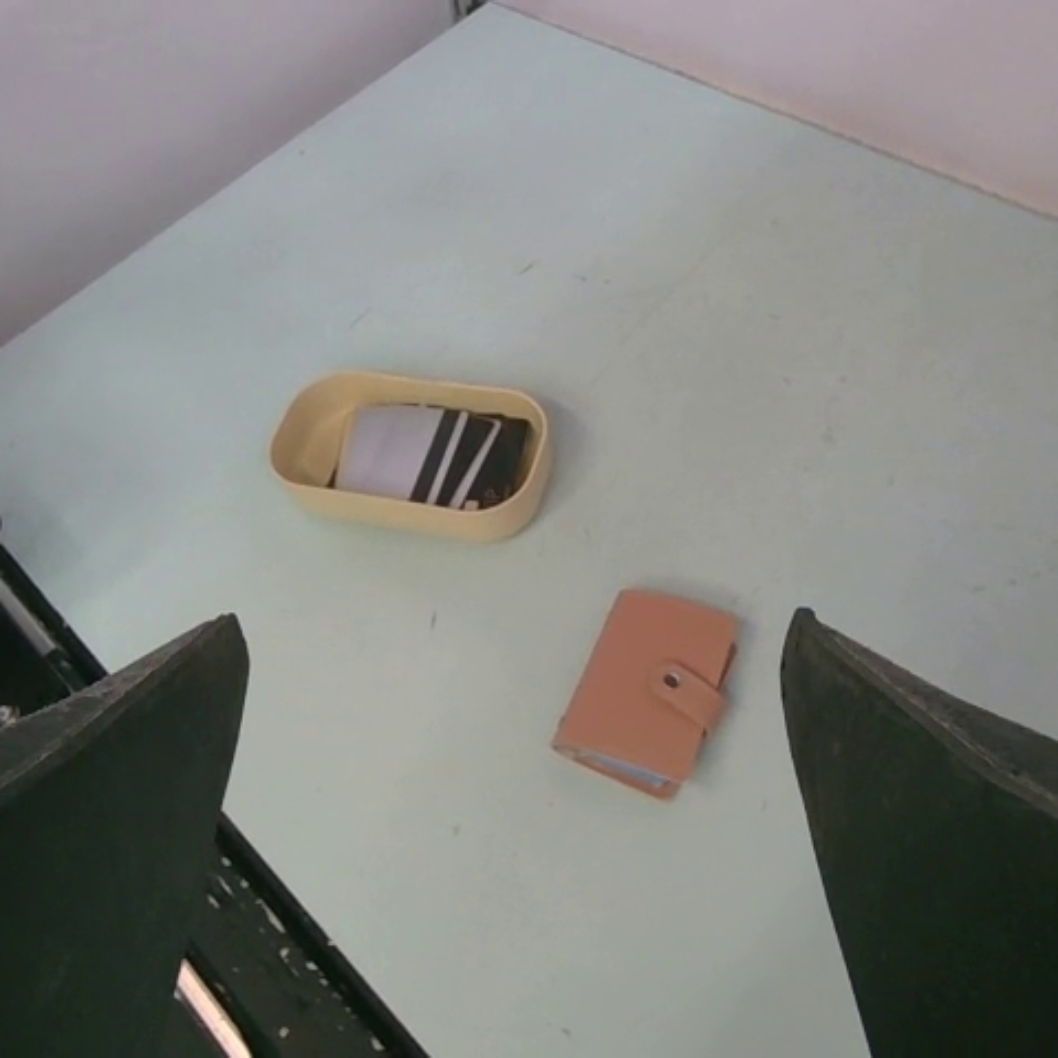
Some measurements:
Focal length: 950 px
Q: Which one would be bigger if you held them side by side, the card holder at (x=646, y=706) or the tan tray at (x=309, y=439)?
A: tan tray
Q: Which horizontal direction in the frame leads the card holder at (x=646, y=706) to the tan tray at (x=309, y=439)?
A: left
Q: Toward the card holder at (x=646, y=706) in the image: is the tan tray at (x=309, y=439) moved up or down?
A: down
